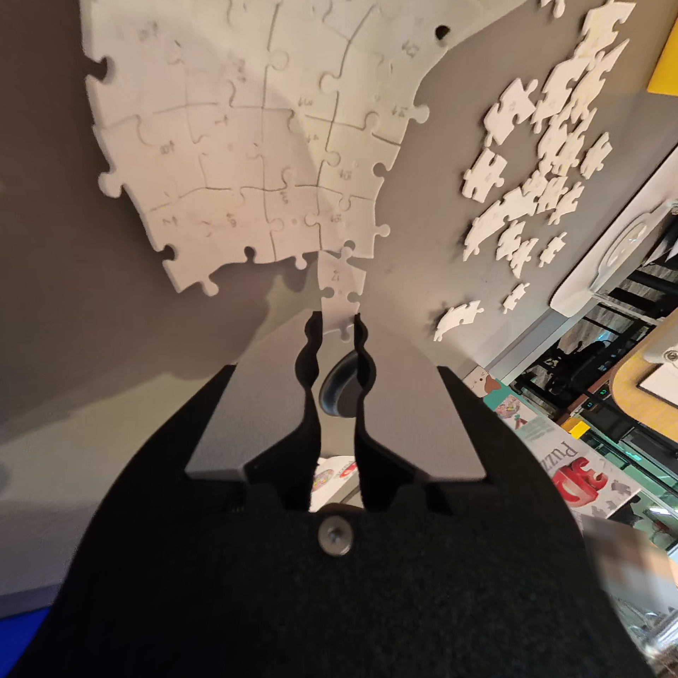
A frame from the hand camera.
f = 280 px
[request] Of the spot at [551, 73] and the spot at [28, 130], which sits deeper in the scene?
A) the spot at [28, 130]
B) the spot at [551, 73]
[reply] B) the spot at [551, 73]
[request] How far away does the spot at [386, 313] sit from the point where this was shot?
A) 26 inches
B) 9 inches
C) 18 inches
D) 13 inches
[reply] B) 9 inches
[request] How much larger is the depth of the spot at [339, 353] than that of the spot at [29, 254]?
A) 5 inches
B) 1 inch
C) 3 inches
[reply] A) 5 inches
